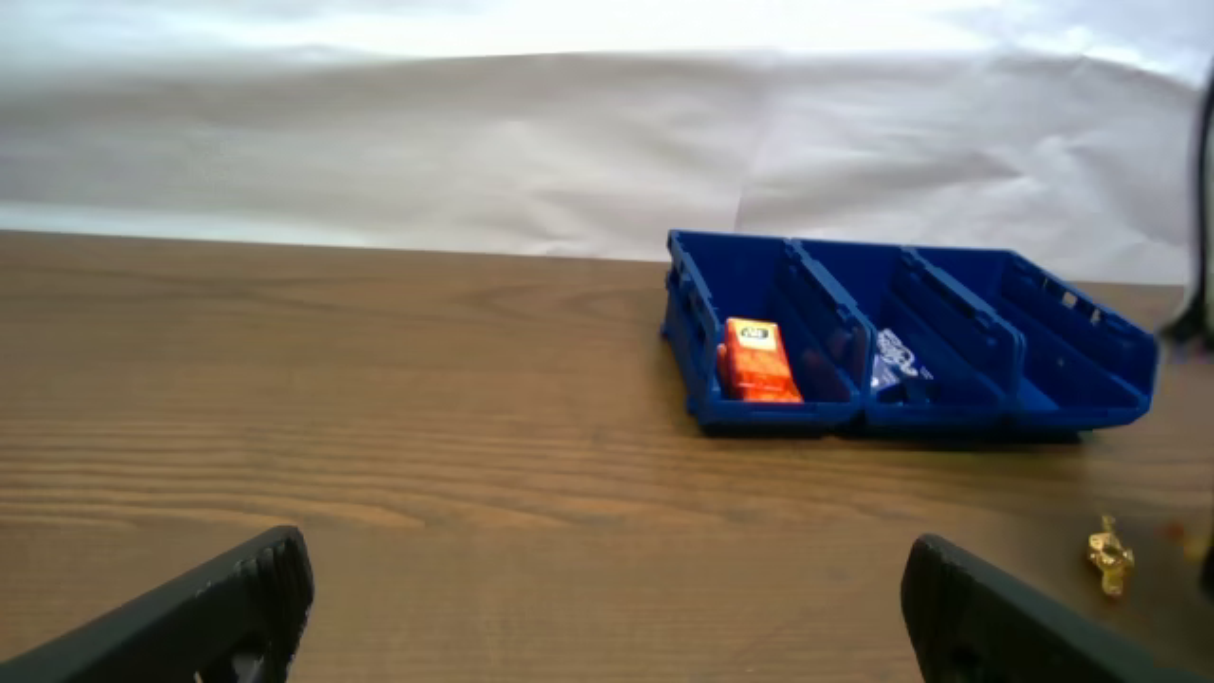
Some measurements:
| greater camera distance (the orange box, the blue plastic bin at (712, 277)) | The blue plastic bin |
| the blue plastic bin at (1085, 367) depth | 43.1 centimetres |
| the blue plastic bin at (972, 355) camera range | 41.4 centimetres |
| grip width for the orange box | 4.3 centimetres |
